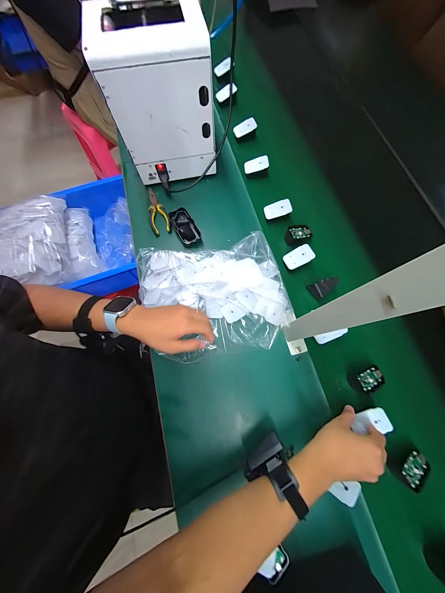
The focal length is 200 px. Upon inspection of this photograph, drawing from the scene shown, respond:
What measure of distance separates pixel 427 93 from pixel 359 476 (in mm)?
1589

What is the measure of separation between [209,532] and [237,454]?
12.8cm

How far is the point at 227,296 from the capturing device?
1.550 ft

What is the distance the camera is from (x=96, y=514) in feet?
0.909

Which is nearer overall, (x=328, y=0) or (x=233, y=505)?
(x=233, y=505)

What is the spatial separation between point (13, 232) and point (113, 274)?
12.13 inches

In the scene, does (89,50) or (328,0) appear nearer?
(89,50)

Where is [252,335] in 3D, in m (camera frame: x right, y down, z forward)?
(0.068, 0.090, 0.461)

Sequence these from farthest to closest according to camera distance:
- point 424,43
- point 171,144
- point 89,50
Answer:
point 424,43, point 171,144, point 89,50

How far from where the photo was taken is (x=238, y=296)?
18.94 inches

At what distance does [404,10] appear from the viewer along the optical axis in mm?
962

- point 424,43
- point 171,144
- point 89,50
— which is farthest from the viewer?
point 424,43

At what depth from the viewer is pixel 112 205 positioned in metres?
0.812

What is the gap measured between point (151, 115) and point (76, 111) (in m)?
0.973

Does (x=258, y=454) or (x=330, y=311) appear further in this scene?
(x=258, y=454)

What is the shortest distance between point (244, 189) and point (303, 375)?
549 mm

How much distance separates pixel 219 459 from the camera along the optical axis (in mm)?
384

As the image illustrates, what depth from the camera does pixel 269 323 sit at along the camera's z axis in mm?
470

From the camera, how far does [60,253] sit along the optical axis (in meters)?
0.638

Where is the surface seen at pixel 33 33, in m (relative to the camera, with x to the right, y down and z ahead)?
(-0.693, -0.964, 0.734)

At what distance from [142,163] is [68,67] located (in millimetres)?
760

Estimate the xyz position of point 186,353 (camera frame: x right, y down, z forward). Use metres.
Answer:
(-0.079, 0.127, 0.443)

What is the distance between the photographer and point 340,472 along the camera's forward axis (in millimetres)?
317
